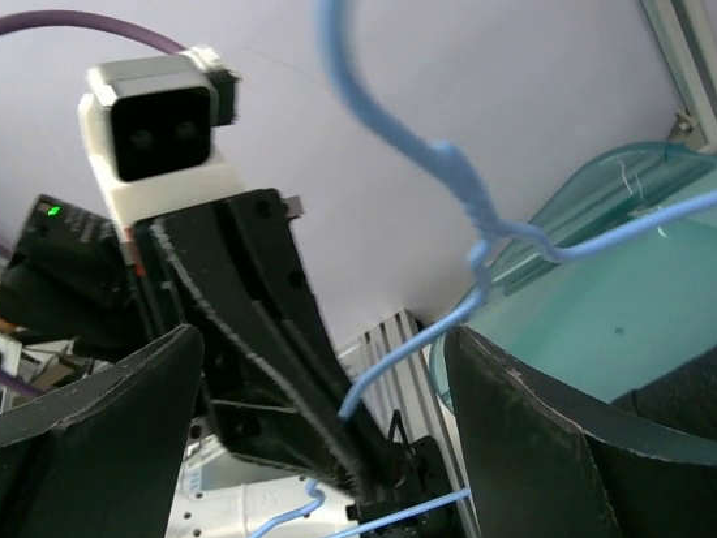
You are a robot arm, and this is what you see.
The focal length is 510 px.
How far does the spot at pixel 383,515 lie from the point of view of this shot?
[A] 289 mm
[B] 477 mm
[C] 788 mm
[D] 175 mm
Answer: B
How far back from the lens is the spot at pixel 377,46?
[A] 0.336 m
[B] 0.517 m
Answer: B
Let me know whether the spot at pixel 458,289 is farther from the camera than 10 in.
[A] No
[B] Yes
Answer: B
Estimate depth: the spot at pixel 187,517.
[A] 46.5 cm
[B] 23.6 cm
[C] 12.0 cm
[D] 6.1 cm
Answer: A
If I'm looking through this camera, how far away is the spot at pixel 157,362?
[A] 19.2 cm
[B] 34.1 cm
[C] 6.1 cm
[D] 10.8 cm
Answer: D
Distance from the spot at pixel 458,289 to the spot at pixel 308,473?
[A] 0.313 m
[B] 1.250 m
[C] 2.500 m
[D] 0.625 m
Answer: D
